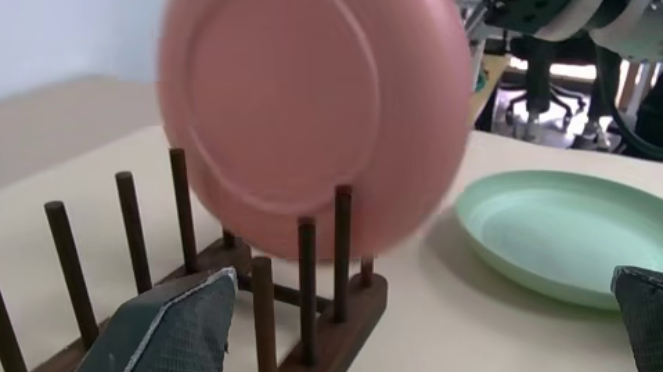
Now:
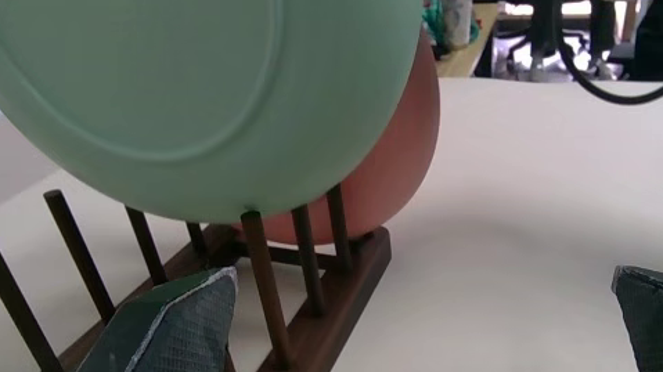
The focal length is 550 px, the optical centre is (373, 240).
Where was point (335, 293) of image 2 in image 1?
[328, 341]
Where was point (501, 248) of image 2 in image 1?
[498, 313]
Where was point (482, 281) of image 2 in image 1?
[477, 346]
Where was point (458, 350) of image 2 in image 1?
out of view
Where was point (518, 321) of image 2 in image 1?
out of view
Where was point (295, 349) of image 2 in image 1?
out of view
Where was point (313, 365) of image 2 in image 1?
out of view
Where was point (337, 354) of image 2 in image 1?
out of view
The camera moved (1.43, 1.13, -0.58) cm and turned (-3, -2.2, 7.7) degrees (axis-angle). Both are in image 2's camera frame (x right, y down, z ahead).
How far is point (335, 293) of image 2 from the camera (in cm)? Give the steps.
Match in image 1: (328, 341)
Lens distortion: small
With the camera's turn undone = (328, 341) rotated by (3, 2.2, -7.7) degrees = (361, 315)
Disparity in x = 361 - 335 = 26 px
Pixels from centre = 361 - 373 = -12 px
Depth = (focal length * move right - pixels from centre * move ahead) / disparity = (550 * 1.43 - (-12) * (-0.58)) / 26 = (786.5 - 6.96) / 26 = 779.54 / 26 = 30.0 cm
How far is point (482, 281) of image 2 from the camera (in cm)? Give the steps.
Match in image 1: (477, 346)
Lens distortion: small
With the camera's turn undone = (477, 346) rotated by (3, 2.2, -7.7) degrees = (509, 301)
Disparity in x = 509 - 482 = 27 px
Pixels from centre = 509 - 373 = 136 px
Depth = (focal length * move right - pixels from centre * move ahead) / disparity = (550 * 1.43 - 136 * (-0.58)) / 27 = (786.5 - (-78.88)) / 27 = 865.38 / 27 = 32.1 cm
